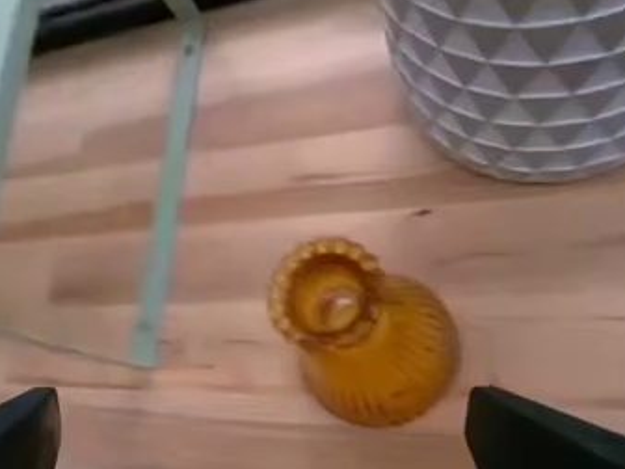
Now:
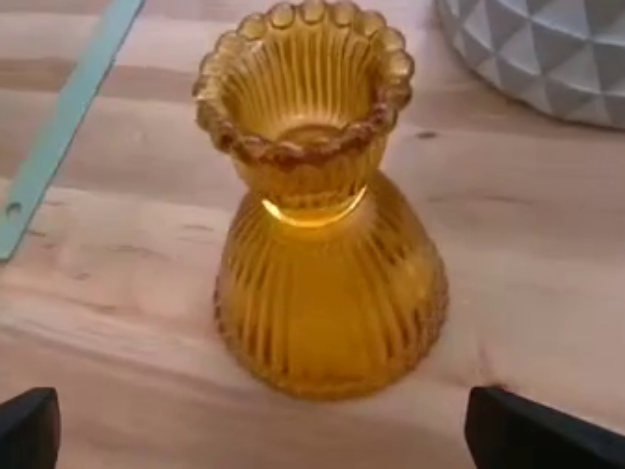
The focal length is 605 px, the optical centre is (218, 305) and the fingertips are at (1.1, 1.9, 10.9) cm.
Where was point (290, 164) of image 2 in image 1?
[331, 335]
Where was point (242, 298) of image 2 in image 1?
[322, 379]
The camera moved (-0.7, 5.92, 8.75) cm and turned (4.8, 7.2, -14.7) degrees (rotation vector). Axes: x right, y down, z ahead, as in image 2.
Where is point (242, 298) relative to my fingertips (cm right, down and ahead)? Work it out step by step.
Match in image 1: (322, 379)
Lens distortion: small
Without the rotation = (322, 379) rotated by (-4.8, -7.2, 14.7) degrees = (218, 444)
Disparity in y = 444 − 298 = 146 px
Pixels from centre = 444 − 305 = 139 px
Depth = (focal length × move down − pixels from centre × move ahead) ÷ disparity = (605 × 5.92 − 139 × 8.75) ÷ 146 = (3581.6 − 1216.25) ÷ 146 = 2365.35 ÷ 146 = 16.2 cm
Right of the camera = (x − centre x) × depth ÷ focal length = (242 − 218) × 16.2 ÷ 605 = 0.6 cm
Down from the camera = (y − centre y) × depth ÷ focal length = (298 − 305) × 16.2 ÷ 605 = -0.2 cm
From the fingertips = (right, down, depth) − fingertips = (0.6, -0.2, 16.2) − (1.1, 1.9, 10.9) = (-0.5, -2.1, 5.3) cm
Between the fingers? no
